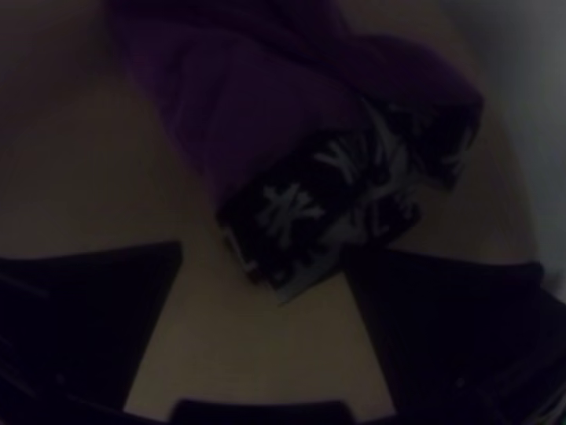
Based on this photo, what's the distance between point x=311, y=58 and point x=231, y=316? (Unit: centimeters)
Roughly 16.1 cm.

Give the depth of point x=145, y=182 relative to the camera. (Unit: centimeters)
Roughly 13.2 cm.

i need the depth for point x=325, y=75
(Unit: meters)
Roughly 0.146 m.

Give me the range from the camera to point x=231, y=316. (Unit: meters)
Roughly 0.141 m.

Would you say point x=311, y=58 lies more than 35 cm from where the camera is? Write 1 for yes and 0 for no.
0

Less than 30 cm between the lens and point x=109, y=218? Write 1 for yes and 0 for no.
1

